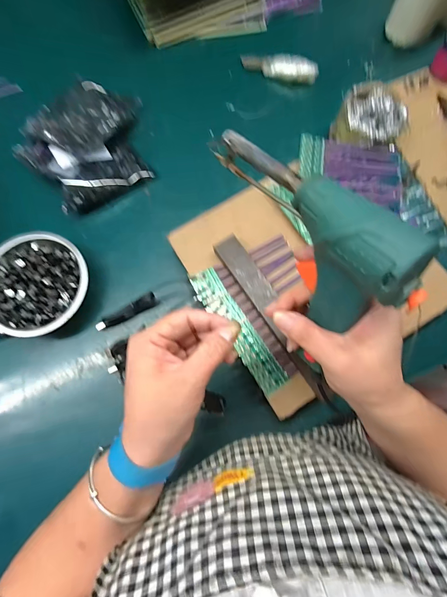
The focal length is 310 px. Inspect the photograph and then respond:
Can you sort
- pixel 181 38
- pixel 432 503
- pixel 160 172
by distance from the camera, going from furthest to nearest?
pixel 181 38 > pixel 160 172 > pixel 432 503

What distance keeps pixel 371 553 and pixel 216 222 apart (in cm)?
33.9

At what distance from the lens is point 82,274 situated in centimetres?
38.2

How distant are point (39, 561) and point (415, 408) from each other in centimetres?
33.1

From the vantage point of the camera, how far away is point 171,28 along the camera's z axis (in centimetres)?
50.3

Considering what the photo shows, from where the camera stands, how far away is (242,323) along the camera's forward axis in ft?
1.172

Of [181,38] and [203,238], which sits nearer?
[203,238]

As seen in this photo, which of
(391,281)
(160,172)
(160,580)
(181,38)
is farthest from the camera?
(181,38)

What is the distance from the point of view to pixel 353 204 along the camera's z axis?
0.565ft

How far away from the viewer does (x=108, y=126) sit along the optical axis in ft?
1.423

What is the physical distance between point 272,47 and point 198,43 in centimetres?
12.8

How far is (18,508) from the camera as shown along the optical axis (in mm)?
353

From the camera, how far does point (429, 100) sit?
18.37 inches

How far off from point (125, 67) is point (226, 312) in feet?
1.481

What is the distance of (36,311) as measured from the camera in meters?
0.376

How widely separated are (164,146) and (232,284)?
9.86 inches

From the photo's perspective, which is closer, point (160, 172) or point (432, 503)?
point (432, 503)

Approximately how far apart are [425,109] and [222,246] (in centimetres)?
39.1

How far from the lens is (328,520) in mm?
202

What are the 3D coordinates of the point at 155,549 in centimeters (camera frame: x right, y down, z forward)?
(-4.9, 17.9, 21.9)

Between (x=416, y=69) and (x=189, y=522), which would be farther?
(x=416, y=69)

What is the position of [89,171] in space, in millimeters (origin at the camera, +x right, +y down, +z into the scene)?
(-189, -179, 433)

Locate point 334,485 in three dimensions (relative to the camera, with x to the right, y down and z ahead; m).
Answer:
(0.084, 0.141, 0.232)
